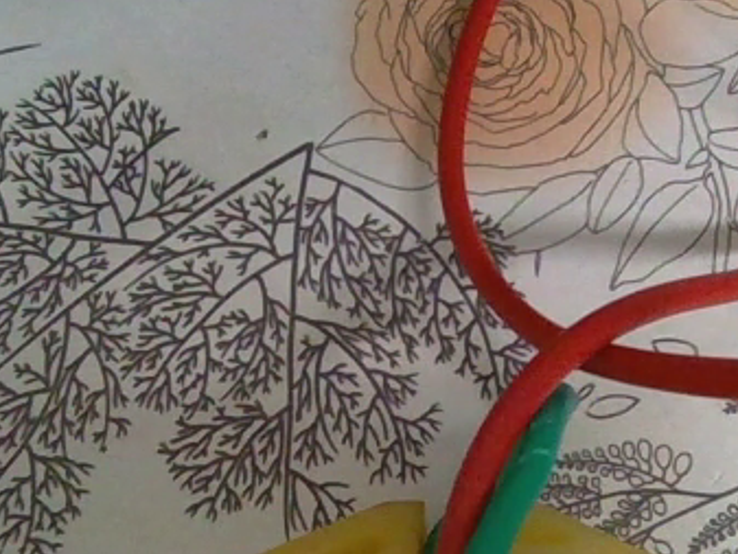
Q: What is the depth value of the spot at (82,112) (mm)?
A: 114 millimeters
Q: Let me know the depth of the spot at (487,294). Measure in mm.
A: 101 millimeters
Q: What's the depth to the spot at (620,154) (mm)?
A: 106 millimeters
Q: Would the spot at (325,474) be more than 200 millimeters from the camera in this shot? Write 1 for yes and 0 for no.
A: 0
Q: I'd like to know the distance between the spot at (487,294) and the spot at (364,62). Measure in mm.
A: 35 millimeters
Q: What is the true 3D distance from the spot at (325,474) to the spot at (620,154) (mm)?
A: 53 millimeters
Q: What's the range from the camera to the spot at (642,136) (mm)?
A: 106 millimeters
